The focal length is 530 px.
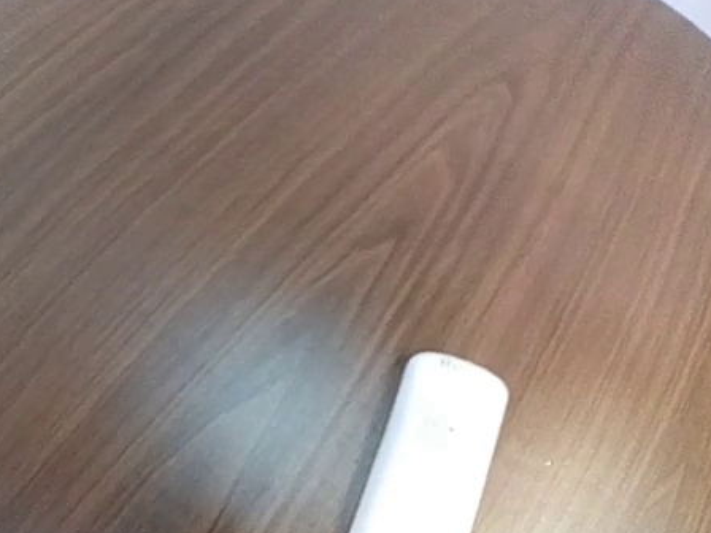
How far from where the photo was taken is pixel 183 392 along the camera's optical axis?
0.204m

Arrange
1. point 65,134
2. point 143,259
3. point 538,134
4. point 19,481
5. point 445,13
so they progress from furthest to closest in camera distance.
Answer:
1. point 445,13
2. point 538,134
3. point 65,134
4. point 143,259
5. point 19,481

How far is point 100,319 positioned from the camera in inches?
8.32

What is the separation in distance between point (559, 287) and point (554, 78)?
0.501ft

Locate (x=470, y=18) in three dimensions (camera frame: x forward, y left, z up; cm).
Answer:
(33.3, -7.8, 16.9)

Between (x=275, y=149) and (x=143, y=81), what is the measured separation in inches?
3.51

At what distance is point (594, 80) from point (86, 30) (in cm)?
33.1

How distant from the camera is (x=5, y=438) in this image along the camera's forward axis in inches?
7.18

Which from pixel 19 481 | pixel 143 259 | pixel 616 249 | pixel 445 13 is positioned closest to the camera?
pixel 19 481

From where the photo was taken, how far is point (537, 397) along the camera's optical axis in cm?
22.8

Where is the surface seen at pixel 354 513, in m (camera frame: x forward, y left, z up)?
(0.195, 0.000, -0.097)

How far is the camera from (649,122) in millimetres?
324

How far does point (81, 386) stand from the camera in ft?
0.650

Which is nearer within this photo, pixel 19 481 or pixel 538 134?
pixel 19 481

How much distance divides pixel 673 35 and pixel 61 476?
21.01 inches

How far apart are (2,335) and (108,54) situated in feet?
0.565

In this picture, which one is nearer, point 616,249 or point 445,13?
point 616,249

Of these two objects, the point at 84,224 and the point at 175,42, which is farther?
the point at 175,42

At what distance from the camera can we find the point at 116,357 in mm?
206

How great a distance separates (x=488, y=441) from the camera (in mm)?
196

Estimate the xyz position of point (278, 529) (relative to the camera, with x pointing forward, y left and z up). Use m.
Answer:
(0.188, 0.029, -0.101)

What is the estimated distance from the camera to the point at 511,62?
0.320m

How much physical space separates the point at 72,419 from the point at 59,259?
2.94 inches
